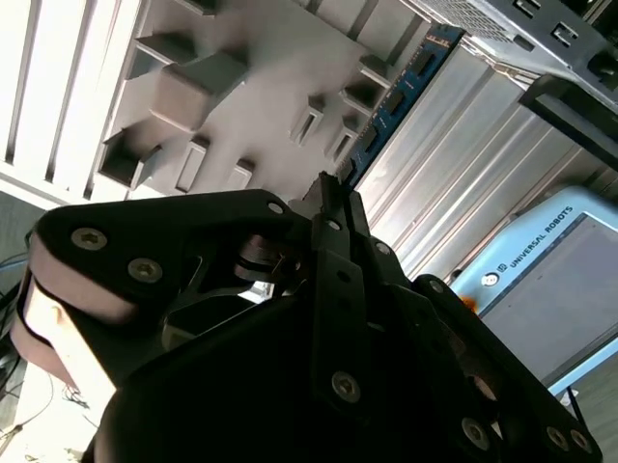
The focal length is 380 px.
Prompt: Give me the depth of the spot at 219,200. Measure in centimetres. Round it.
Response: 11 cm

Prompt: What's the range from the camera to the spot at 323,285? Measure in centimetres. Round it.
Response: 9 cm

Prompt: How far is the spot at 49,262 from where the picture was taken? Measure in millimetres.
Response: 71 mm

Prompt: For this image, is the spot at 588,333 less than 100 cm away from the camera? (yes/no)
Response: yes

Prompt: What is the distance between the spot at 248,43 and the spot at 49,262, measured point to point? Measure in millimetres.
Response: 294 mm

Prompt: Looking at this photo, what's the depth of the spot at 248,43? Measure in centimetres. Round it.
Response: 32 cm

